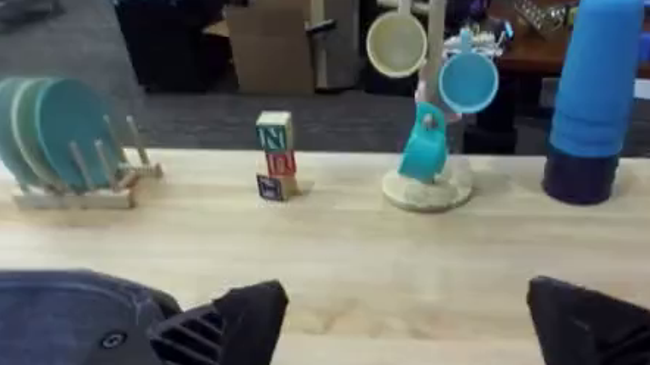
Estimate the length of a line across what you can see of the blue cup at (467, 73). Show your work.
Real size ≈ 5.4 cm
Opposite edges: (446, 62), (497, 89)
Size in the image = √((497 - 446)² + (89 - 62)²) = 58 px
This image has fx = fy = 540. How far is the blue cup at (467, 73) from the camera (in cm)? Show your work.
Depth = focal length · real size / size in the image = 540 · 5.4 / 58 = 50.3 cm
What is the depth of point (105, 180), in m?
0.590
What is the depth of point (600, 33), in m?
0.479
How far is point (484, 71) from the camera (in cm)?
50.3
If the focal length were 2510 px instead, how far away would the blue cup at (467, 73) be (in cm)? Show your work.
Depth = focal length · real size / size in the image = 2510 · 5.4 / 58 = 233.7 cm
